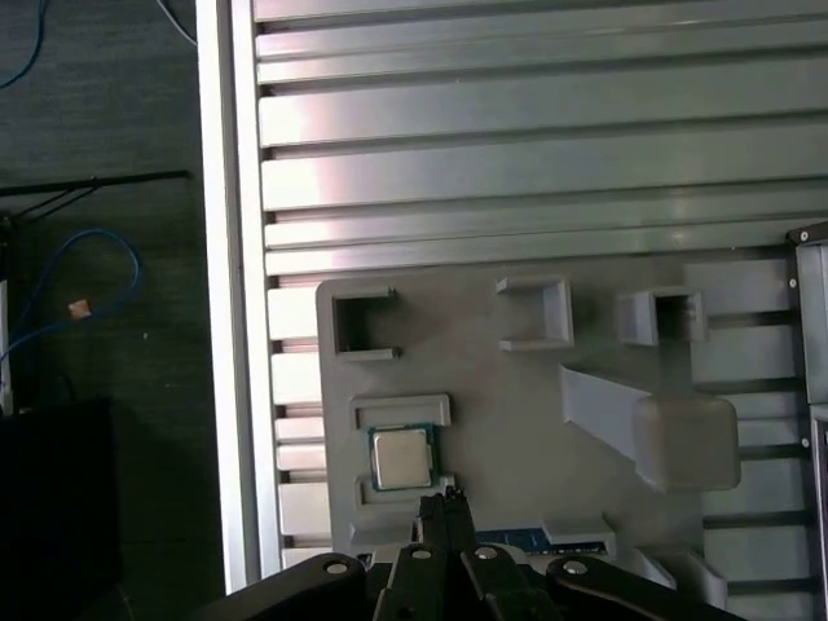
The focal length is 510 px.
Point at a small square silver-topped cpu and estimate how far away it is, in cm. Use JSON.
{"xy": [401, 452], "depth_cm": 29.0}
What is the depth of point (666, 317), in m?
0.29
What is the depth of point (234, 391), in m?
0.31
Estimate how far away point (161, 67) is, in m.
1.21
